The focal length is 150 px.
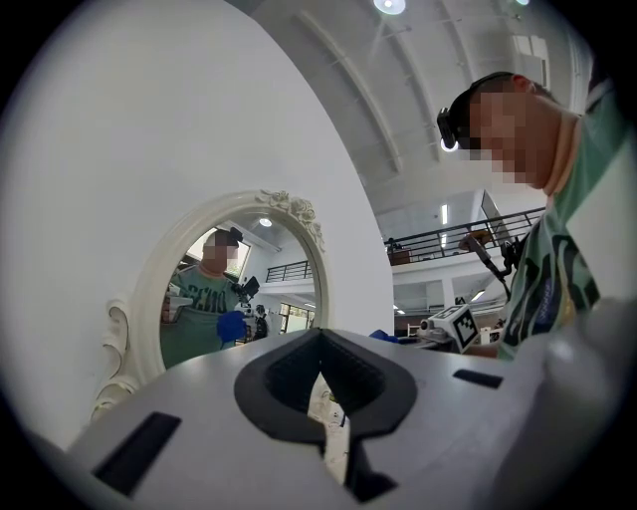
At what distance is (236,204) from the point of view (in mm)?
309

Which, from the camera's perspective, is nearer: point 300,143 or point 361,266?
point 300,143

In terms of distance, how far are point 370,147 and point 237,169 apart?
16.391 ft

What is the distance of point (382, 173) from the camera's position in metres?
4.361

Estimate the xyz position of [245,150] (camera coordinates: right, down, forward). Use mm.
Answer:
(-230, -324, 387)

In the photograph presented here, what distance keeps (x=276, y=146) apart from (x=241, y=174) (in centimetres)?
24.5

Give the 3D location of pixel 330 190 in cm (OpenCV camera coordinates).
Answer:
(6.7, -36.5, 81.8)

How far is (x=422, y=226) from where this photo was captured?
4831 millimetres

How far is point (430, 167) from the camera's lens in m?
3.763

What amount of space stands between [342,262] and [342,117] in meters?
4.688

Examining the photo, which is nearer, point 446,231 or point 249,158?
point 249,158

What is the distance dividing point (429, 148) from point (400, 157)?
962 mm

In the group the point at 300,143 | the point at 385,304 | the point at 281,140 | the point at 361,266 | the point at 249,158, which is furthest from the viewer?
the point at 385,304

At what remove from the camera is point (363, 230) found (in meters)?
1.166

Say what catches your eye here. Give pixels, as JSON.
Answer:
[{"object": "cloth", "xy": [384, 338]}]

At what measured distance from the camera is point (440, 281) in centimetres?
325.5

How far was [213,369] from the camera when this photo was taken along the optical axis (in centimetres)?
5.1

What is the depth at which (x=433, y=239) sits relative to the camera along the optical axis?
4034mm
